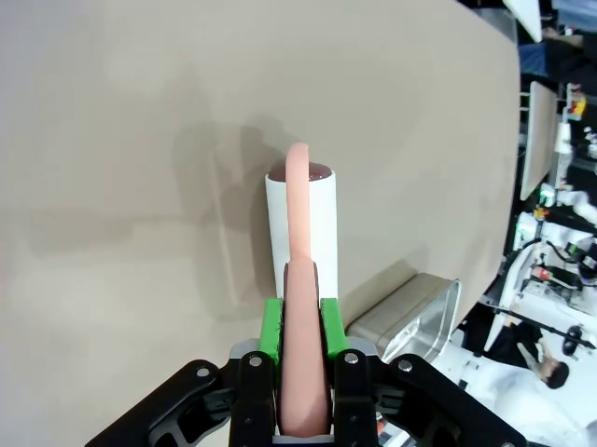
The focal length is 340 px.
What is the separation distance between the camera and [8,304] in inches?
5.00

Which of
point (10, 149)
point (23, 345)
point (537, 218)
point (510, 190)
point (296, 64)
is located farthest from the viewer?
point (537, 218)

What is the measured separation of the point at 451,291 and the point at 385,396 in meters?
0.34

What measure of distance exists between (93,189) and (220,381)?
0.12 metres

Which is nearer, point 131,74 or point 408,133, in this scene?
point 131,74

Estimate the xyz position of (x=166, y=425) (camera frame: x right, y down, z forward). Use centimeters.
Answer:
(-4.0, 6.0, 8.6)

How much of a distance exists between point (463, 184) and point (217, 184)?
39.8cm

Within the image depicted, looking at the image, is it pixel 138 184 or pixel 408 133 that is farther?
pixel 408 133

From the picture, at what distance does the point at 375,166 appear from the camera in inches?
11.84

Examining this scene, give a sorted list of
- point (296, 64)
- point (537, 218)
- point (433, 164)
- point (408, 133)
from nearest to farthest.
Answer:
point (296, 64) < point (408, 133) < point (433, 164) < point (537, 218)

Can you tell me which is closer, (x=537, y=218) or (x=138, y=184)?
(x=138, y=184)

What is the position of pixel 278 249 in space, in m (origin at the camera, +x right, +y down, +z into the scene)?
(-0.012, 0.013, 0.215)

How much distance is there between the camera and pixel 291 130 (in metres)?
0.23

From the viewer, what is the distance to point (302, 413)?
3.94 inches

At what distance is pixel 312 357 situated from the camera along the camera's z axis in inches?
4.71

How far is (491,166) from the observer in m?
0.55

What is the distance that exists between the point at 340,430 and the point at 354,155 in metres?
0.23

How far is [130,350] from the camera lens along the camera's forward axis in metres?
0.18

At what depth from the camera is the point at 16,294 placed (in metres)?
0.13

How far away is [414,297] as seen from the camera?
0.36 meters

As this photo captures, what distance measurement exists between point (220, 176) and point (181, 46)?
0.267ft

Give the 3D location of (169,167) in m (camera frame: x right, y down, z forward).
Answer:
(-0.071, -0.034, 0.176)

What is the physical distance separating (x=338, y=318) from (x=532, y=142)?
166.1 centimetres
